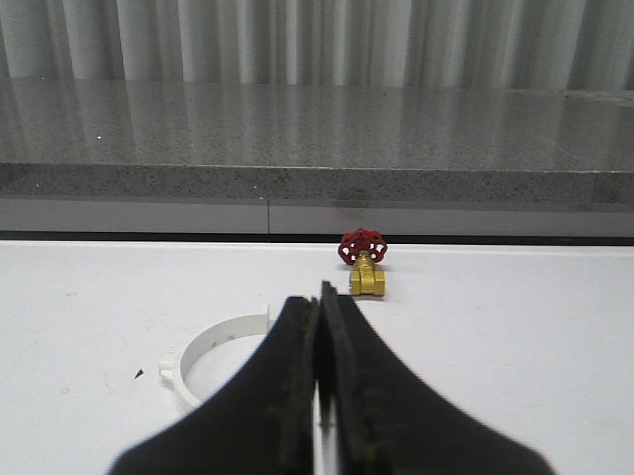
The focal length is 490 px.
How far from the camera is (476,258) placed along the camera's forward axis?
0.564 metres

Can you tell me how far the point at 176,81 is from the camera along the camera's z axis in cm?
107.7

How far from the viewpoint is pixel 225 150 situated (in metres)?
0.603

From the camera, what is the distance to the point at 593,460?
12.56 inches

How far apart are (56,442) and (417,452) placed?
0.339m

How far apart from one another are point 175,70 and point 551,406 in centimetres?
99.1

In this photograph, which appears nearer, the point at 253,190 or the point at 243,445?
the point at 243,445

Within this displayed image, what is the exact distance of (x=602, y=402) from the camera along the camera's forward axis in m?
0.363

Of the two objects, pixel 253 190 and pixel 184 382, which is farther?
pixel 253 190

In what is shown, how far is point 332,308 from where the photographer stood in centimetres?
11.6

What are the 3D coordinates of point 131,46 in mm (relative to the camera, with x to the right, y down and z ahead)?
(-394, -407, 1035)

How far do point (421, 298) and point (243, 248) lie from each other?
0.708ft

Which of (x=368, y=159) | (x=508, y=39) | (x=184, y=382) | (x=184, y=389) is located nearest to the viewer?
(x=184, y=389)

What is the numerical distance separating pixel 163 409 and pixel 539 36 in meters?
1.055

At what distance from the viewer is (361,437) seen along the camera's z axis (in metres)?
0.067

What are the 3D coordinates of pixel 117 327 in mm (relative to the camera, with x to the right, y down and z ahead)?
(-176, 79, 442)

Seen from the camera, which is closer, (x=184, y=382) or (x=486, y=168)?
(x=184, y=382)

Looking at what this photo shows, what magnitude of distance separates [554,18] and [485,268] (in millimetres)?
753

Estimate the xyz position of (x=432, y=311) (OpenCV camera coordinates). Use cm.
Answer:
(10.9, 7.0, 46.8)

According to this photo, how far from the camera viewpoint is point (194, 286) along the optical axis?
503 millimetres

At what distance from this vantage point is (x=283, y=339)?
10.0 centimetres

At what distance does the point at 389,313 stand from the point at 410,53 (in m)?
0.729

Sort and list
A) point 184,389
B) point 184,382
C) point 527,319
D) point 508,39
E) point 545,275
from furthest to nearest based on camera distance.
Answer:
point 508,39 → point 545,275 → point 527,319 → point 184,382 → point 184,389
